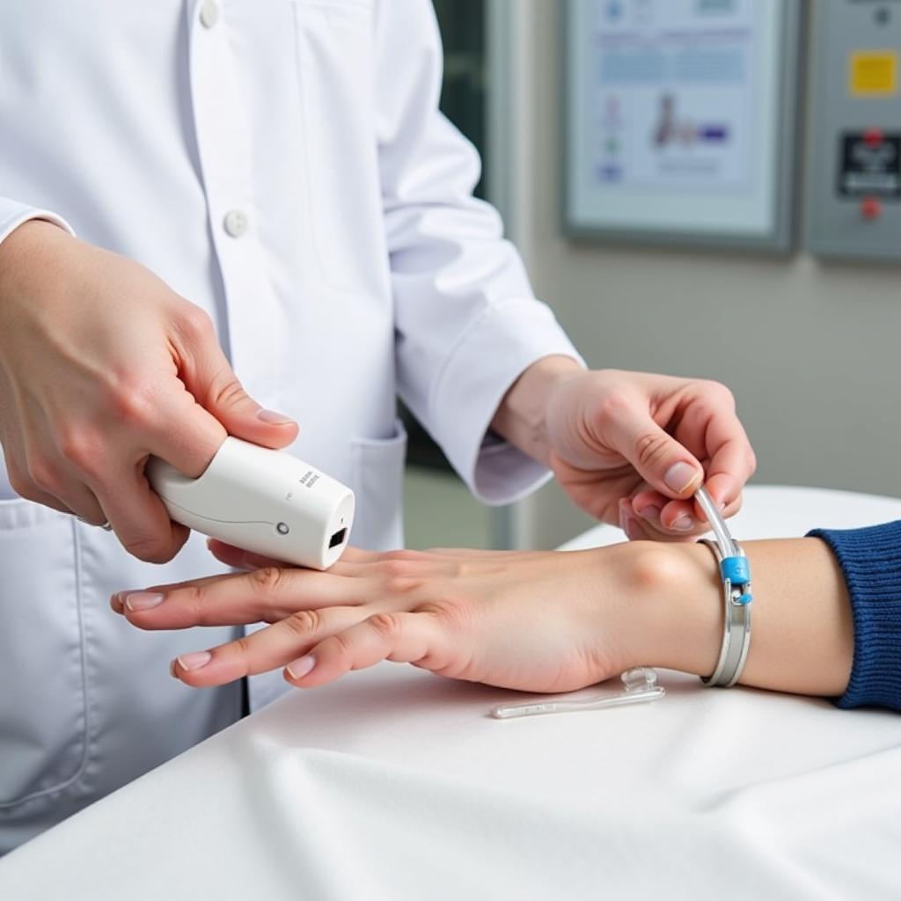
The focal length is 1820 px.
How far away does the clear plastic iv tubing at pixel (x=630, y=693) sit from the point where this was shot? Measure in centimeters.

67.4 cm

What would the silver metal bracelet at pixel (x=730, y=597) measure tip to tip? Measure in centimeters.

7.4 cm

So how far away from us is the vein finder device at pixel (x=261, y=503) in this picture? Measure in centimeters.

64.4 cm

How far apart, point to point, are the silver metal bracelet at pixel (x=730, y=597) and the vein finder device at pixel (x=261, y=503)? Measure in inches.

7.2 in

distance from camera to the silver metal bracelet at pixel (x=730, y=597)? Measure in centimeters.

69.1 cm

